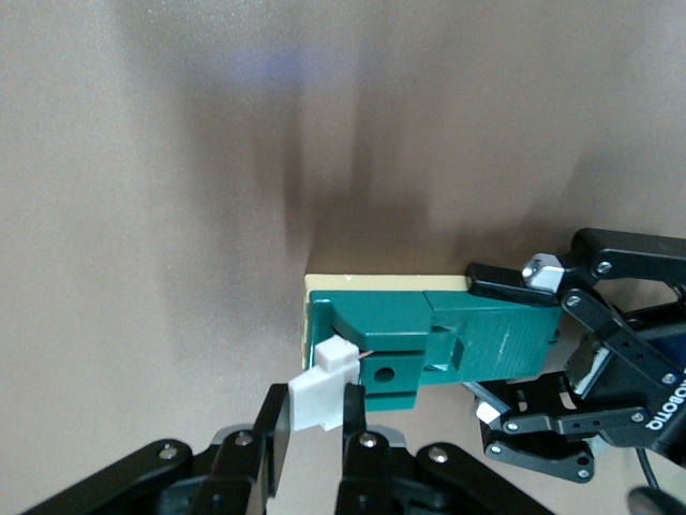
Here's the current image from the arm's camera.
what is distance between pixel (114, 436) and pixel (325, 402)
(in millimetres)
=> Looks like 131 mm.
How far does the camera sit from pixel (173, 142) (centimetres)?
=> Estimated at 15.7 cm.
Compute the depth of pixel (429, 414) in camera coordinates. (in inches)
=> Roughly 9.6 in.
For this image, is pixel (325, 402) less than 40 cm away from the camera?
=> yes
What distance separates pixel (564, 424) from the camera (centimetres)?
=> The depth is 20.1 cm.
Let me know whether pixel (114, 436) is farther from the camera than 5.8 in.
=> yes
